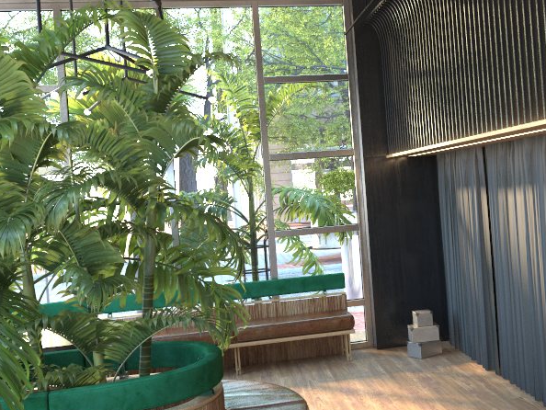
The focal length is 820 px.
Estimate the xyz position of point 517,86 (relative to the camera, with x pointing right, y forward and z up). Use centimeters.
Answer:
(148, 480, 72)

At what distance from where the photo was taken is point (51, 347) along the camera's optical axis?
637 cm

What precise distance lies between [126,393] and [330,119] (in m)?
4.98

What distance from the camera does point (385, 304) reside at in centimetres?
866

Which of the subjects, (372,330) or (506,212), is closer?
(506,212)

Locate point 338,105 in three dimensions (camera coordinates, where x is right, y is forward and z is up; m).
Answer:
(0.70, 8.83, 1.08)

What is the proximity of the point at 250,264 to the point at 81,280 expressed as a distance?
4.14m

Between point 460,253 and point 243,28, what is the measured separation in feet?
10.8

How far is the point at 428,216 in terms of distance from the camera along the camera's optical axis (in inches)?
342

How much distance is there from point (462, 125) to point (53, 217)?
119 inches

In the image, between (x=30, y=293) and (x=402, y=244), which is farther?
(x=402, y=244)

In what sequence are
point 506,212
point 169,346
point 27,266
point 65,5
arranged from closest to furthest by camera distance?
point 27,266 < point 169,346 < point 506,212 < point 65,5

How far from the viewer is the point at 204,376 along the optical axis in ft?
15.4

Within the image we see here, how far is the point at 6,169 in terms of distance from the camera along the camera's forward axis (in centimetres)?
492

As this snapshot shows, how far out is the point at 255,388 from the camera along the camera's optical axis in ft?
18.2

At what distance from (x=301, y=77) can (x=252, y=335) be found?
2728 mm

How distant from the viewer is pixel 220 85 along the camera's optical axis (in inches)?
344

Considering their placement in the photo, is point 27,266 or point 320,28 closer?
point 27,266

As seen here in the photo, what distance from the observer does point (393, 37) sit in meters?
8.00

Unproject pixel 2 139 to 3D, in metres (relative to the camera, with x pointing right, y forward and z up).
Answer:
(-1.43, 4.75, 0.36)

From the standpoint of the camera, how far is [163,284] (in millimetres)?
5774

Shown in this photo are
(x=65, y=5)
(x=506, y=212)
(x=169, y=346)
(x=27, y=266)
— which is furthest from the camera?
(x=65, y=5)

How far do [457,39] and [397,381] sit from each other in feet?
10.1
